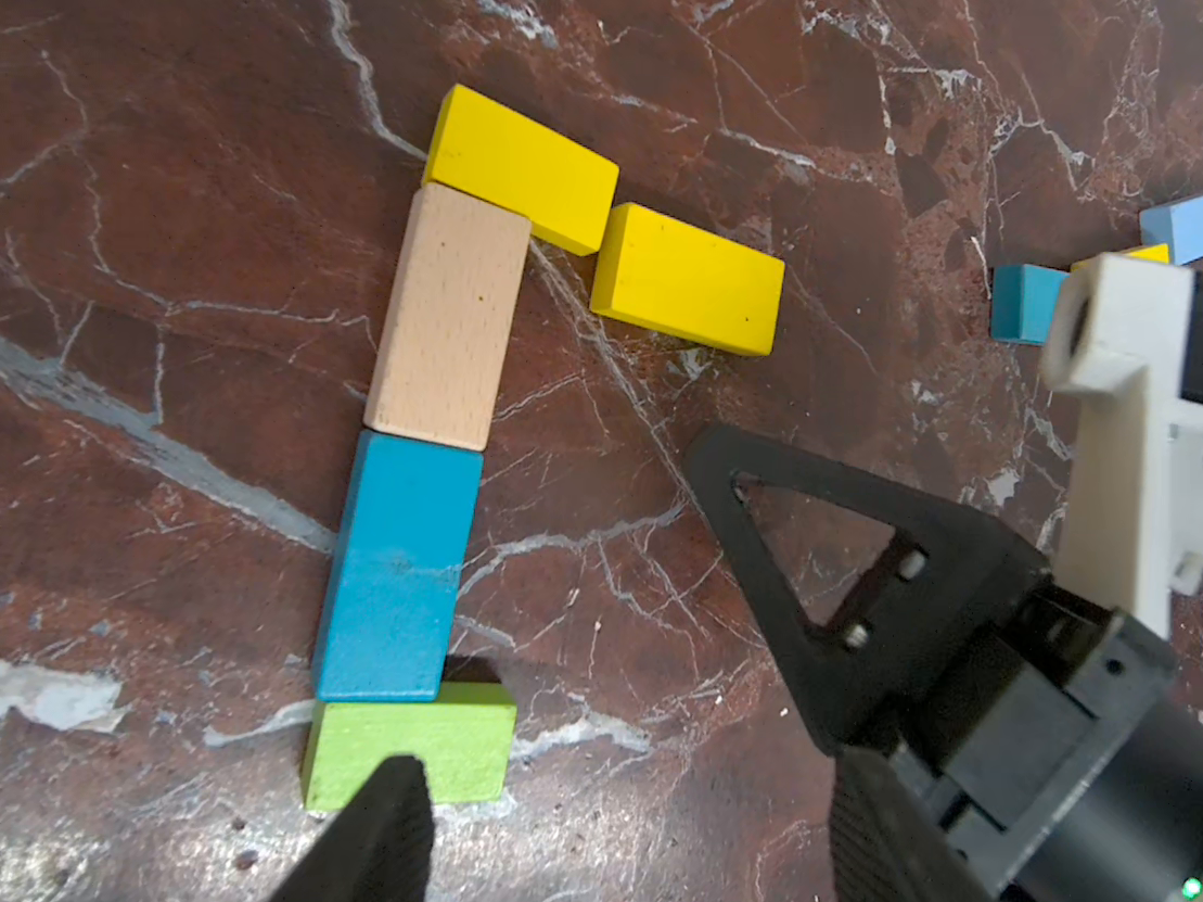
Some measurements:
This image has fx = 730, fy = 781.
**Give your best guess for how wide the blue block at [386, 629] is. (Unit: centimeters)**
Around 3.0 centimeters across.

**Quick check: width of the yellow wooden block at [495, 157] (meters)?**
About 0.024 meters, judging by the image.

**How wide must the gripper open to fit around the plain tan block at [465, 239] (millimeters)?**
30 millimeters, roughly.

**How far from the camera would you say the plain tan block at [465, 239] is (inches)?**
Somewhere near 7.4 inches.

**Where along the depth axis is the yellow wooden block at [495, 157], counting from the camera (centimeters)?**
Maybe 19.3 centimeters.

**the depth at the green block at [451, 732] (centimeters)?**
Approximately 18.9 centimeters.

